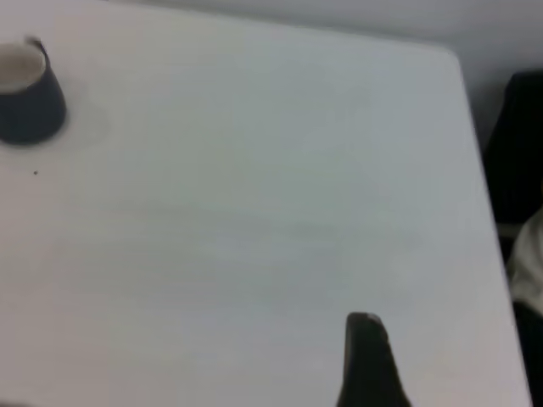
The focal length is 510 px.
Comparing how far point x=60, y=316 and point x=372, y=45 are from the camera, the farther is point x=372, y=45.
Comparing how far point x=97, y=342 and point x=338, y=51 are from the camera, the farther is point x=338, y=51.
Comparing how far point x=267, y=179 and point x=541, y=83 are from the camera, the farther is point x=541, y=83.
Point x=165, y=99 is at a depth of 64.7 centimetres.
In the real scene, point x=541, y=83 and point x=97, y=342 are separated by 66.5 centimetres, point to point.
